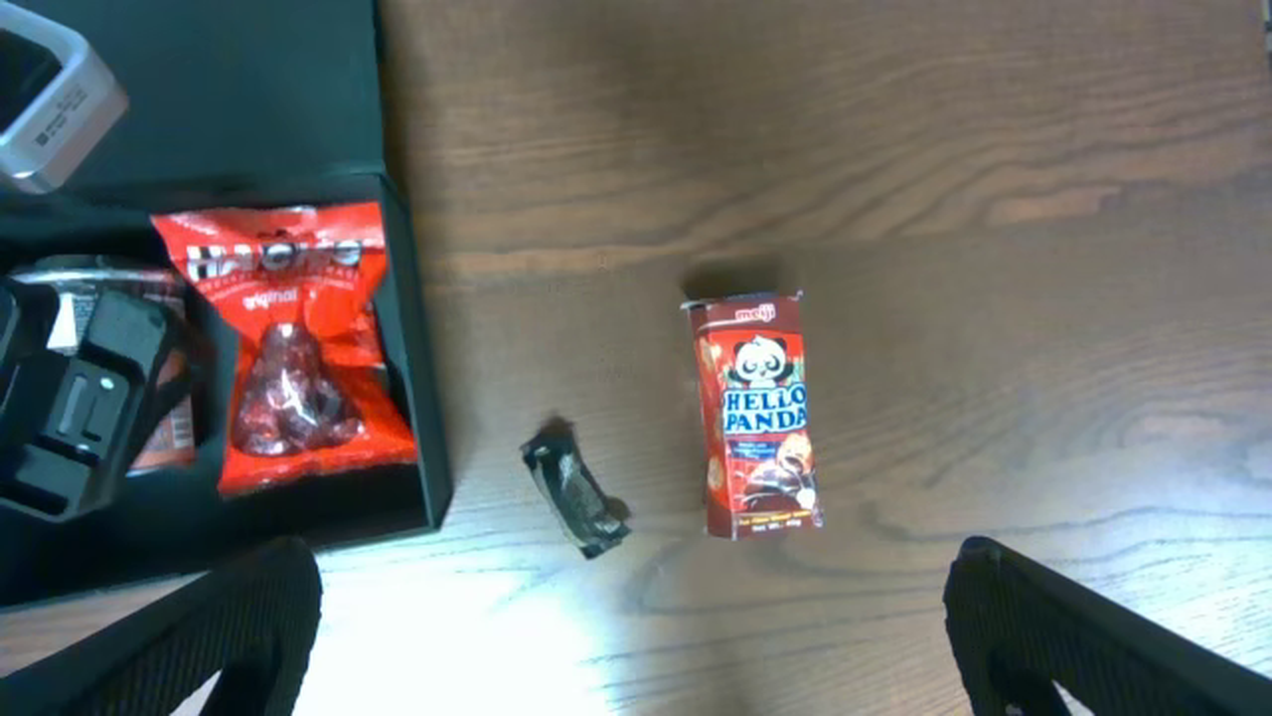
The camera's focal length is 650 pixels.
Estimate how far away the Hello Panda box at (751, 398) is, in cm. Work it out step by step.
Physical size ≈ 13.9 cm
Edges: (740, 298), (766, 531)
Size in the image = √((766 − 740)² + (531 − 298)²) = 234 px
Depth = focal length × physical size / size in the image = 650 × 13.9 / 234 = 38.6 cm
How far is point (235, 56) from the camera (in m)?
0.32
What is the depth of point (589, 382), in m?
0.41
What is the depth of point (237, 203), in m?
0.32
